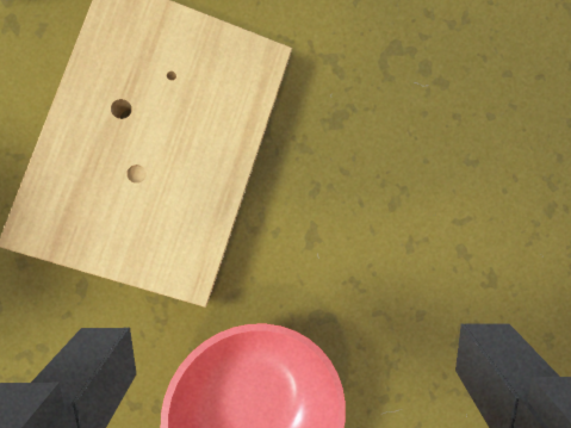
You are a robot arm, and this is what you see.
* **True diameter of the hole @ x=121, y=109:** 0.009 m
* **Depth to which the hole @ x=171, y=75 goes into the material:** 0.005 m
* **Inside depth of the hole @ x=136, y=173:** 0.003 m
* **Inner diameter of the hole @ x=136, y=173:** 0.008 m
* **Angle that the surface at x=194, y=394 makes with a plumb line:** 43 degrees
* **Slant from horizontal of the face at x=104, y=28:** 0 degrees
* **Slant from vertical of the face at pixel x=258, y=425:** 90 degrees
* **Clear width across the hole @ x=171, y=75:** 0.005 m
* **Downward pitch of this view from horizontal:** 82 degrees
